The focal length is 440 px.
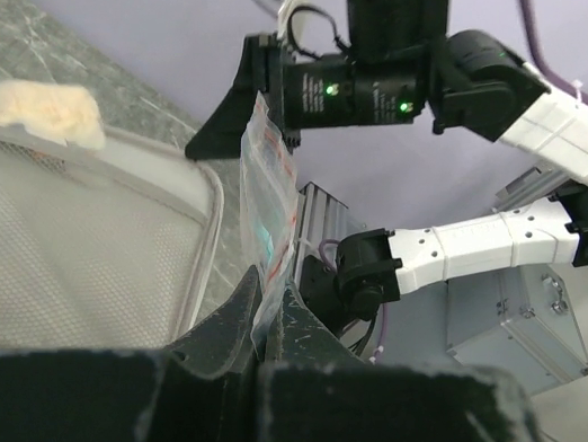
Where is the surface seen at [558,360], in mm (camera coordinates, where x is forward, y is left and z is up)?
(699, -422, -222)

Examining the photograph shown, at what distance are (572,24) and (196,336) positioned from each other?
735 mm

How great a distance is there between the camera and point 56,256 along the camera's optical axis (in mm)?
336

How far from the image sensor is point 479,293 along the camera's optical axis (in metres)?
0.80

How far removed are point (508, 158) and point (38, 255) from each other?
2.333 feet

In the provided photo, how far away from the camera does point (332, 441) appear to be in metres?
0.03

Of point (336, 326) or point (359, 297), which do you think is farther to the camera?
point (336, 326)

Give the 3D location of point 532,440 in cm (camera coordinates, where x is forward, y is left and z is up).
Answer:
(3.1, -1.7, -1.5)

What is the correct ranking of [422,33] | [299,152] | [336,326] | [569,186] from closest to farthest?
1. [422,33]
2. [569,186]
3. [336,326]
4. [299,152]

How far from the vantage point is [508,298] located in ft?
2.39

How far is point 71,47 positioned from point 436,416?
72.4 cm

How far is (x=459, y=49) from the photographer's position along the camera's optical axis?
34.5cm

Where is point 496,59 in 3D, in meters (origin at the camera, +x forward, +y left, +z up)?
(0.327, -0.150, 0.120)

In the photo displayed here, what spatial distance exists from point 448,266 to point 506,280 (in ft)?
1.11

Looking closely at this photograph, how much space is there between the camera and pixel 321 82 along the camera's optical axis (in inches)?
13.89

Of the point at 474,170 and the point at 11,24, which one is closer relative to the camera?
the point at 11,24

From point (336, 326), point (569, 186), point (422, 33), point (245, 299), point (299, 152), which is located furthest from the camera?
point (299, 152)

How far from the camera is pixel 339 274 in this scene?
0.52 meters

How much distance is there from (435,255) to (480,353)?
1.124ft

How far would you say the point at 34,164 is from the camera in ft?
1.22

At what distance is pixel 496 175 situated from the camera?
0.77 metres

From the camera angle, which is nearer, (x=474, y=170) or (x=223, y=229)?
(x=223, y=229)

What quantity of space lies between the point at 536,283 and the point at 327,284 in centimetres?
41.6
